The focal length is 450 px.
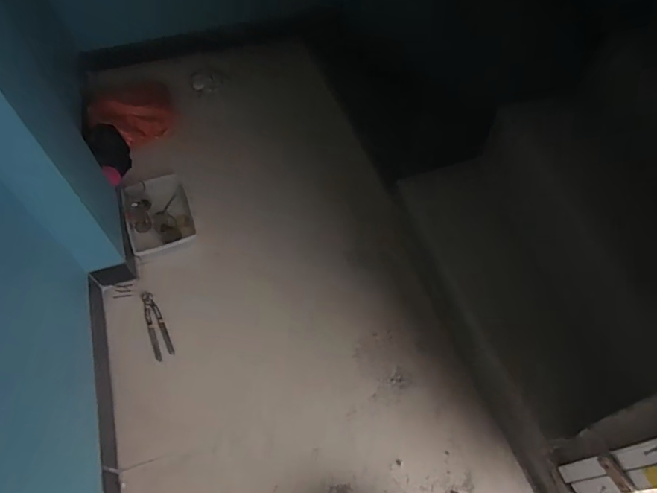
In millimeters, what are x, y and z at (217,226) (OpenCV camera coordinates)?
(-377, -69, 1511)

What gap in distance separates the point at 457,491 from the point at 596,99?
1101 millimetres

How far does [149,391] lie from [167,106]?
1089 millimetres

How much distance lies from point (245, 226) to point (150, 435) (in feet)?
2.31

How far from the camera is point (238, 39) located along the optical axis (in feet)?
6.10

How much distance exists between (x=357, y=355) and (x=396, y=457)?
273 mm

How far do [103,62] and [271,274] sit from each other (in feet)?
3.55

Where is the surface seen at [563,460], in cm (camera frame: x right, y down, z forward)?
(53.8, 49.0, 102.2)

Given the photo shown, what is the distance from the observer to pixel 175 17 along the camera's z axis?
175.0cm

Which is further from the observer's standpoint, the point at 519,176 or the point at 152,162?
the point at 152,162

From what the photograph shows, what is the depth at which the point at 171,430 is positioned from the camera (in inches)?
46.04

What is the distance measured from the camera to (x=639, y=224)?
3.658 feet

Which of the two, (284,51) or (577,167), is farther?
(284,51)

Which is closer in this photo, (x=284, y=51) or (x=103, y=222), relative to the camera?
(x=103, y=222)

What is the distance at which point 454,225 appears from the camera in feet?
4.88

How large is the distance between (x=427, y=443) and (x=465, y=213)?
2.384 feet

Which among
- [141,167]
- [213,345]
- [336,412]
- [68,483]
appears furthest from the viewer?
[141,167]

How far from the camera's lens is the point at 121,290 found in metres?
1.36

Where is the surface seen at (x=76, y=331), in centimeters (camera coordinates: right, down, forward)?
(-67.6, 22.7, 119.7)

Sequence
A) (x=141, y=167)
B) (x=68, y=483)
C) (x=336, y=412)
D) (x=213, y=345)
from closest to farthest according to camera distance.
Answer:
(x=68, y=483), (x=336, y=412), (x=213, y=345), (x=141, y=167)

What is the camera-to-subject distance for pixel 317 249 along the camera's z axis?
1.54 metres

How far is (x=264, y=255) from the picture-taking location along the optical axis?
1.50m

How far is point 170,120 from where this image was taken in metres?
1.72
